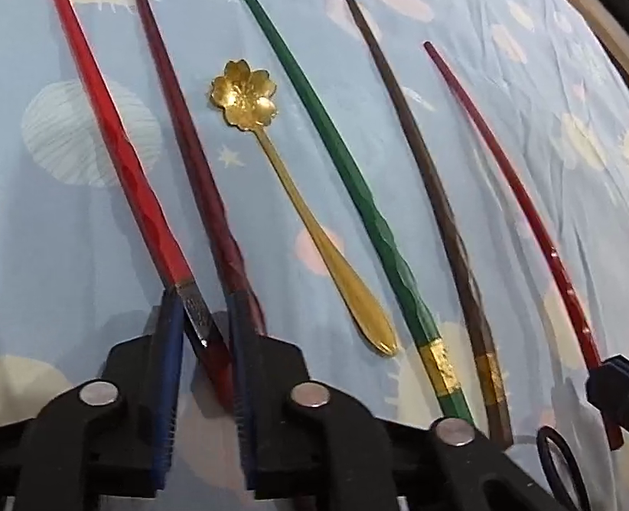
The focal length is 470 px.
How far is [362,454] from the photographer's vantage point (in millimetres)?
70

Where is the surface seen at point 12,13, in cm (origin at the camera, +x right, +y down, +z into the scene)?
(-11.5, -9.3, 13.8)

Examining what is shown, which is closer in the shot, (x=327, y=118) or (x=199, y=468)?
(x=199, y=468)

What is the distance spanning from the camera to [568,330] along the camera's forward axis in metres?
0.214

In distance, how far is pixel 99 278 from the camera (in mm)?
121

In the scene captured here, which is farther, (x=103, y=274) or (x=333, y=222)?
(x=333, y=222)

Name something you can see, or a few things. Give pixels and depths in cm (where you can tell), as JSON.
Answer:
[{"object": "flower-shaped bowl", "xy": [242, 86], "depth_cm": 16.4}, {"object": "gold band", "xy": [490, 380]}, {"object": "dark maroon chopstick", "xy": [181, 113], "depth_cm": 15.5}]

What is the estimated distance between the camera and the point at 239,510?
0.372 ft

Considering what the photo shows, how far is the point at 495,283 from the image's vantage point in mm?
198

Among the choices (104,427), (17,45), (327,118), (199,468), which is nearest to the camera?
(104,427)

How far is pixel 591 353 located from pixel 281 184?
176 mm

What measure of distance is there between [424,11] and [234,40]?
0.521 feet

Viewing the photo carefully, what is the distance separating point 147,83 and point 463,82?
0.185 meters

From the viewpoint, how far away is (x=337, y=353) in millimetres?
148

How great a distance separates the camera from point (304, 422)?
0.079 meters

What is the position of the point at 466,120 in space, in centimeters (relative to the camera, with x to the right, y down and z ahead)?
(8.5, -6.9, 24.0)

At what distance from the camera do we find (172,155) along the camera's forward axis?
14.9cm

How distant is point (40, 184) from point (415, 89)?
0.604 ft
